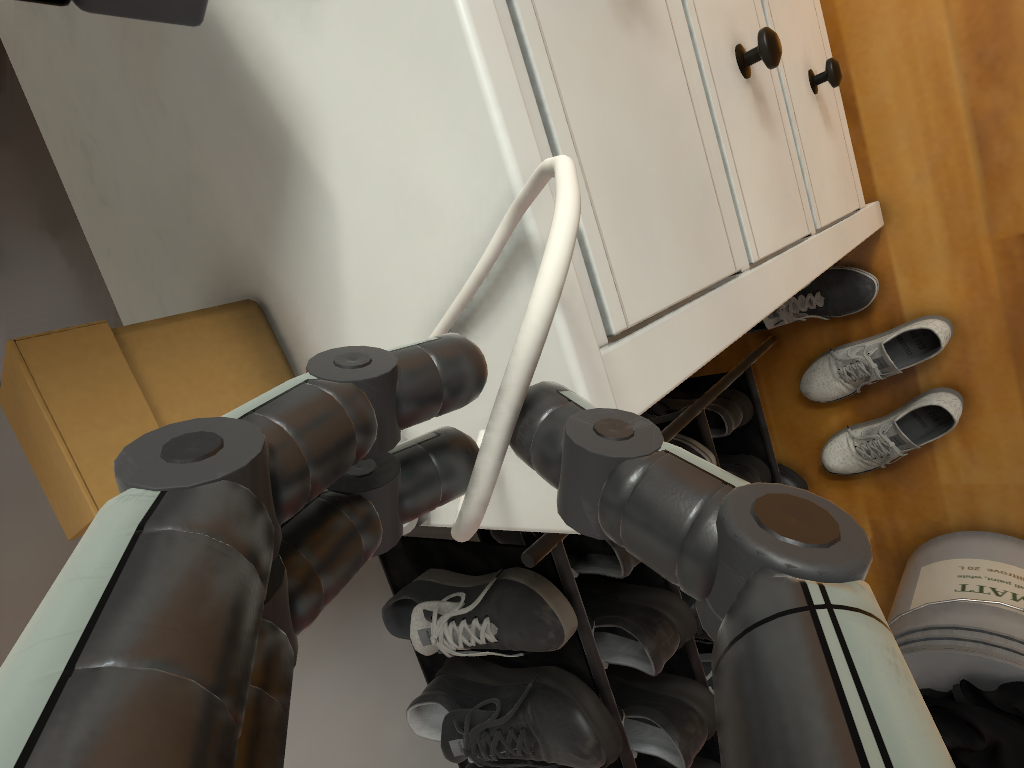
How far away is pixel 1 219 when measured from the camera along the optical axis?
588mm

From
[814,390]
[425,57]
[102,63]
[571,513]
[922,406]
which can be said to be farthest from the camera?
[814,390]

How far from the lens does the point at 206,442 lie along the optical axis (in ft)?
0.24

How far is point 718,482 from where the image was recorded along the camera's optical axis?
9.1 centimetres

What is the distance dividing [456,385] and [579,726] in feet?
1.81

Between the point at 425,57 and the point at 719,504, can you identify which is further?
the point at 425,57

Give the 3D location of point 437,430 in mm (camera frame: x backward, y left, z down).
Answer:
(-130, 17, 11)

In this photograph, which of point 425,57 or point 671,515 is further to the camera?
point 425,57

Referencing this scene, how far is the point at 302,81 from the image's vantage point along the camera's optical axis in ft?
0.90

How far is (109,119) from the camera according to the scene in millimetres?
418

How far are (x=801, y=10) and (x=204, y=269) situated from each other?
2.479 feet

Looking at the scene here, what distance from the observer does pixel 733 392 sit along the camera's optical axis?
3.285ft

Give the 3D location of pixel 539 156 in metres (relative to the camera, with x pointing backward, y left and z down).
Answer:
(-0.228, -0.011, -0.091)

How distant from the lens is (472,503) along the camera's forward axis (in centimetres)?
12.4

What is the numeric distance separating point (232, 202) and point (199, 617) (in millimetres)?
354

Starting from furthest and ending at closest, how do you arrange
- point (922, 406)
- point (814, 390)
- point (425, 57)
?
point (814, 390), point (922, 406), point (425, 57)

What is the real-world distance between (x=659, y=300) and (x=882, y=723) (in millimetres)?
294

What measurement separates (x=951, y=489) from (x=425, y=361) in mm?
1207

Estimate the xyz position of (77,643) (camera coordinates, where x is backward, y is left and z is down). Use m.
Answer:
(-0.046, 0.035, 0.021)

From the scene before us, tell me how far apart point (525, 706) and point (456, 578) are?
0.15 metres

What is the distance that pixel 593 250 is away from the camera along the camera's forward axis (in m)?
0.29

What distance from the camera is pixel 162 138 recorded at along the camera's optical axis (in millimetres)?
377

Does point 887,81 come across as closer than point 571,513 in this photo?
No
